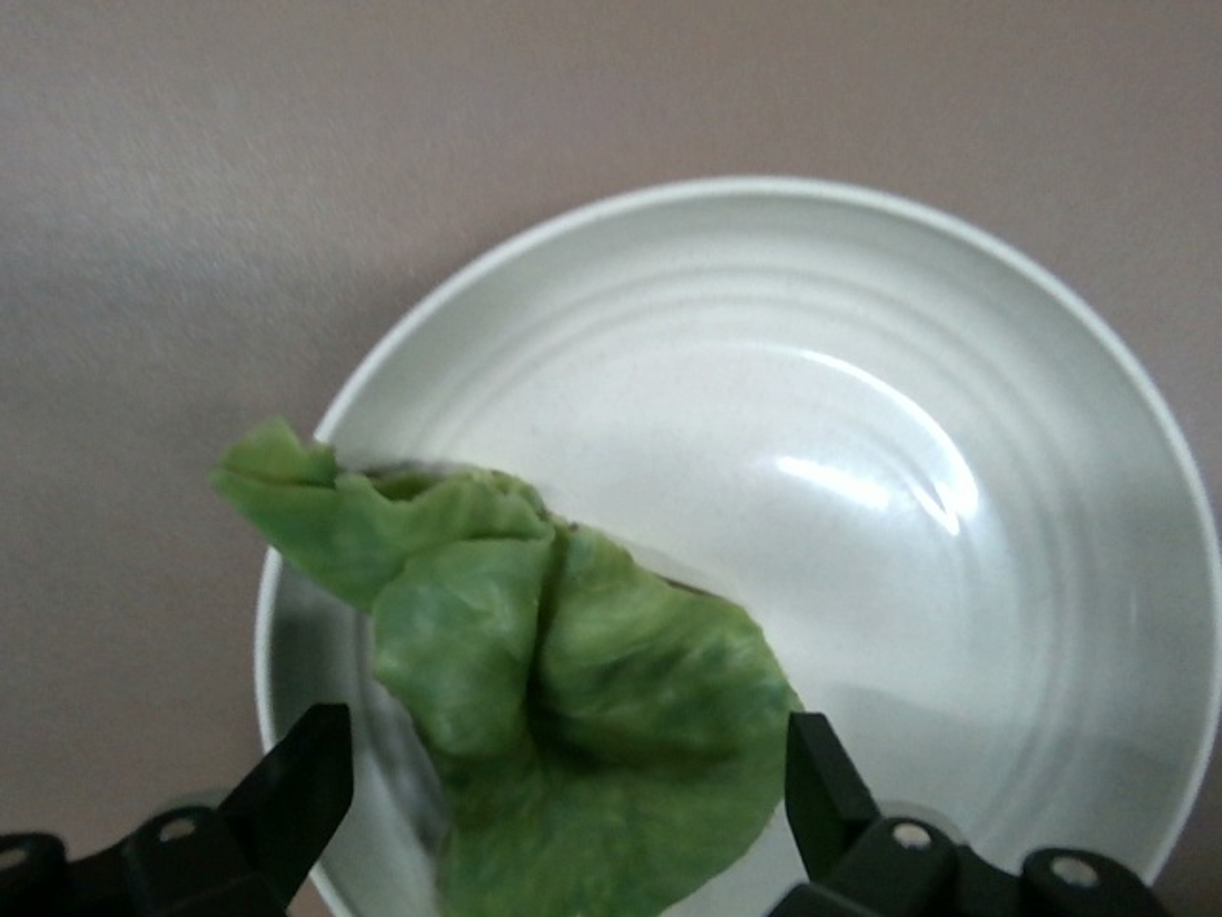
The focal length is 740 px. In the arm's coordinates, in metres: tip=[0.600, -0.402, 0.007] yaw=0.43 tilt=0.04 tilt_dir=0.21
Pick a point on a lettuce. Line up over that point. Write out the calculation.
Lettuce: at (554, 705)
Going straight down, the gripper lands at: (570, 746)
Gap right in the image ≈ -0.003 m
Gap up in the image ≈ 0.012 m
Image right, in the arm's axes = (cos(yaw), sin(yaw)) = (cos(0.43), sin(0.43)) = (0.909, 0.417)
Image up, in the arm's axes = (-sin(yaw), cos(yaw)) = (-0.417, 0.909)
Move = gap right × image right + gap up × image up = -0.003 × (0.909, 0.417) + 0.012 × (-0.417, 0.909) = (-0.008, 0.010) m
New position = tip + move = (0.600, -0.402) + (-0.008, 0.010) = (0.592, -0.392) m
Distance to move = √((-0.008)² + 0.010²) = 0.013 m
Lined up before the move (within 0.02 m)? 0.013 < 0.02, so yes
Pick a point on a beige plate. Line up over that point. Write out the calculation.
Beige plate: at (955, 383)
Going straight down, the gripper lands at: (570, 746)
Gap right in the image ≈ 0.084 m
Gap up in the image ≈ 0.079 m
Image right, in the arm's axes = (cos(yaw), sin(yaw)) = (cos(0.43), sin(0.43)) = (0.909, 0.417)
Image up, in the arm's axes = (-sin(yaw), cos(yaw)) = (-0.417, 0.909)
Move = gap right × image right + gap up × image up = 0.084 × (0.909, 0.417) + 0.079 × (-0.417, 0.909) = (0.043, 0.107) m
New position = tip + move = (0.600, -0.402) + (0.043, 0.107) = (0.643, -0.295) m
Distance to move = √(0.043² + 0.107²) = 0.115 m
Lined up before the move (within 0.02 m)? 0.115 ≥ 0.02, so no
